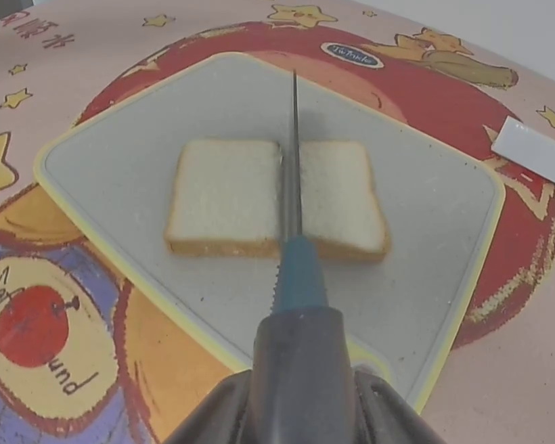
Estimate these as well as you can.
Question: Which object lies further away from the lens, the point at x=195, y=169 or the point at x=274, y=97?
Answer: point at x=274, y=97

Question: what depth is the point at x=145, y=320 at
(Unit: cm)
Answer: 14.9

Question: Estimate how far from the lens the point at x=460, y=55 is. (Unit: cm)
Answer: 34.1

Question: Quick sanity check: the point at x=433, y=351 more than 20 cm out from the camera? Yes or no?
Answer: no

Question: How much further away from here is the point at x=407, y=380 than the point at x=279, y=340? (Unit: cm)
Answer: 5.4

Question: How far is the point at x=145, y=320 from the point at x=460, y=55? (Unit: cm)
Answer: 40.1

